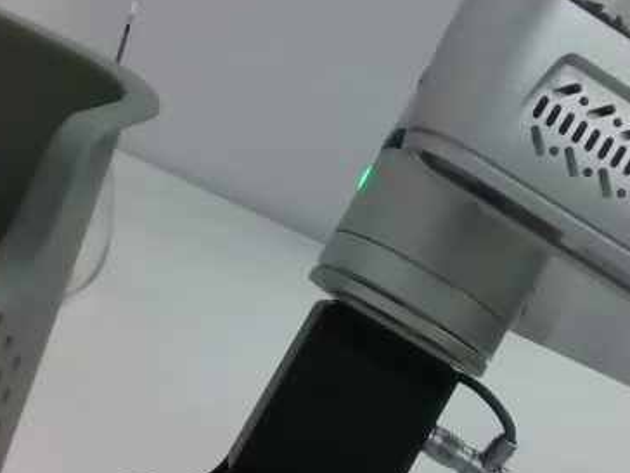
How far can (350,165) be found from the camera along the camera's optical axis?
0.867m

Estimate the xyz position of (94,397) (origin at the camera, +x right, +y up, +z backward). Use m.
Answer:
(-0.107, -0.078, -0.512)

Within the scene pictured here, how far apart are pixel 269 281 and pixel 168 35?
25.5 centimetres

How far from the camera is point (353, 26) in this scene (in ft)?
2.766

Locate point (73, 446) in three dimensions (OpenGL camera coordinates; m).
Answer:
(-0.107, -0.093, -0.468)

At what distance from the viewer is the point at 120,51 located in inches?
34.89

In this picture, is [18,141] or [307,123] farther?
[307,123]

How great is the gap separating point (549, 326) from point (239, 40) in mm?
348

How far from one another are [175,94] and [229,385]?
37.6 cm

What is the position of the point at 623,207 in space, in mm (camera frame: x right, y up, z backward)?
(74, 7, -254)

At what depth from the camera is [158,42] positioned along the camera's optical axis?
878 mm

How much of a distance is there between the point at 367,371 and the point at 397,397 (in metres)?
0.011

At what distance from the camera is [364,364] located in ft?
0.931

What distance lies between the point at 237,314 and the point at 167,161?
10.63 inches

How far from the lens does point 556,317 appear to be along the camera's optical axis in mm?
876

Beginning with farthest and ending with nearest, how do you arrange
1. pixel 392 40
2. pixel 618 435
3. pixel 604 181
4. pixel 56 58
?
pixel 392 40, pixel 618 435, pixel 56 58, pixel 604 181

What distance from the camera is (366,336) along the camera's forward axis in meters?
0.283

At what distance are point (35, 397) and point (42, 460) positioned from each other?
0.164 feet

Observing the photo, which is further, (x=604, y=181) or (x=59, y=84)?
(x=59, y=84)

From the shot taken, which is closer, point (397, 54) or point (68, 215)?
point (68, 215)

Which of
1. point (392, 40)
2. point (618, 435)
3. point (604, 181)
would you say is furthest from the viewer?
point (392, 40)

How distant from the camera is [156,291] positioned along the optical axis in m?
0.654

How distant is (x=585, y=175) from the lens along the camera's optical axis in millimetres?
255
